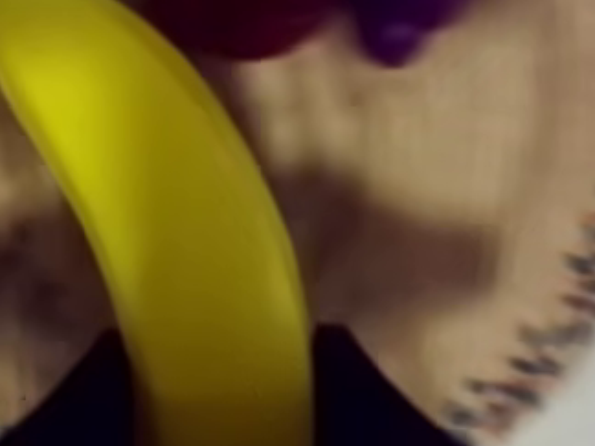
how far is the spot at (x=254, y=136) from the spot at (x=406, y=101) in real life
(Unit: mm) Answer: 44mm
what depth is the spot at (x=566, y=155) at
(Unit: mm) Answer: 203mm
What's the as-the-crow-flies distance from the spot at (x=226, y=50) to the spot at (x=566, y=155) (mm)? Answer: 105mm
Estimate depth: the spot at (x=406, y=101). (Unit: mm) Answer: 197mm
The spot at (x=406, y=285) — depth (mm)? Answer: 204mm
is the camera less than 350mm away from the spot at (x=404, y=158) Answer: Yep
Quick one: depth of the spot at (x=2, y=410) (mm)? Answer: 187mm
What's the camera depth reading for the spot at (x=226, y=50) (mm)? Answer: 175mm
